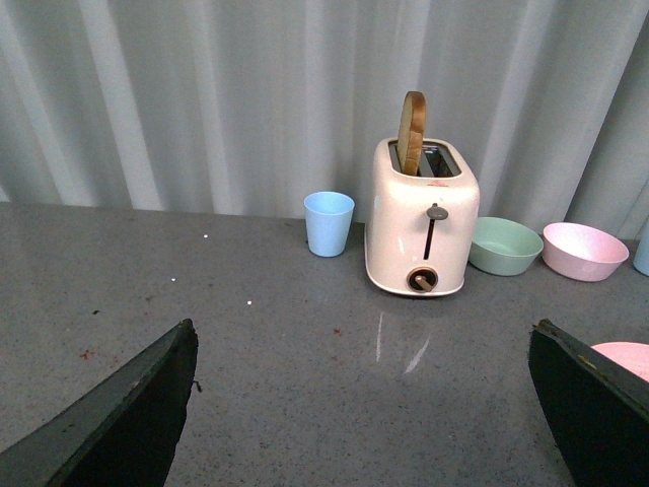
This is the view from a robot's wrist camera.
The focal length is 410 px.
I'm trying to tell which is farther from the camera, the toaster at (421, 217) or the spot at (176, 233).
spot at (176, 233)
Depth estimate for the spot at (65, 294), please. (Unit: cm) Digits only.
54.2
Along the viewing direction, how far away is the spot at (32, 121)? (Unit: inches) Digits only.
26.7
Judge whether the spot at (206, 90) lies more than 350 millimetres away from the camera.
yes
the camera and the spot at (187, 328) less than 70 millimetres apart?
no
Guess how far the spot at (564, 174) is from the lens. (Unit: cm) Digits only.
64.9
